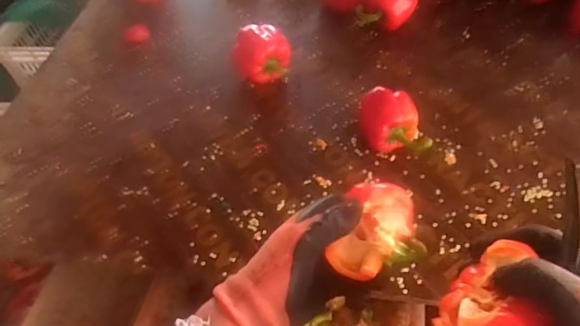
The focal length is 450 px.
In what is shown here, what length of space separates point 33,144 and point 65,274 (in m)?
0.215

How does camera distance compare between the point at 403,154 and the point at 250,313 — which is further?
the point at 403,154

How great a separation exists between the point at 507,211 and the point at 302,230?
12.46 inches

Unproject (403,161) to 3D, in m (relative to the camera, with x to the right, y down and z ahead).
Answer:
(0.153, -0.002, 0.600)

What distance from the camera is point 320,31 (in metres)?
0.797

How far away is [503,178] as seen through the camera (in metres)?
0.566

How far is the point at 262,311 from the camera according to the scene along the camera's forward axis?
333mm

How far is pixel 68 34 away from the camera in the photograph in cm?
88.7

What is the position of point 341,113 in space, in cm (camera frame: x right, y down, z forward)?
(7.7, -7.4, 67.0)

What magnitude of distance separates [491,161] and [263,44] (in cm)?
37.0

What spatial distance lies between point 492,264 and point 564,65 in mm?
509

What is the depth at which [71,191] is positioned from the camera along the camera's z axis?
0.619 meters

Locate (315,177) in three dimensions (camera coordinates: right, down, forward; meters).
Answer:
(0.034, 0.019, 0.593)

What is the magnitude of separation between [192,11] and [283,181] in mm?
498

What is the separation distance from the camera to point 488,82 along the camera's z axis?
0.674 m

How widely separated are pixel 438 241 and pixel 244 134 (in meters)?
0.310

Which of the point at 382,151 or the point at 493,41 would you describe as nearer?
the point at 382,151

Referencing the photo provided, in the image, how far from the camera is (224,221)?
56.7 centimetres

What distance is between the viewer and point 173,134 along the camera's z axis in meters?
0.678

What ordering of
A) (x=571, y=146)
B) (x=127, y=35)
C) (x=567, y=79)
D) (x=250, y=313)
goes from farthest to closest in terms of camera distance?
(x=127, y=35)
(x=567, y=79)
(x=571, y=146)
(x=250, y=313)

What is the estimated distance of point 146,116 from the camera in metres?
0.713

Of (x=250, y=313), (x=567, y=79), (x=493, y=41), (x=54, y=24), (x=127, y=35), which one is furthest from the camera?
(x=54, y=24)

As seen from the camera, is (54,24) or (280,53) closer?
(280,53)
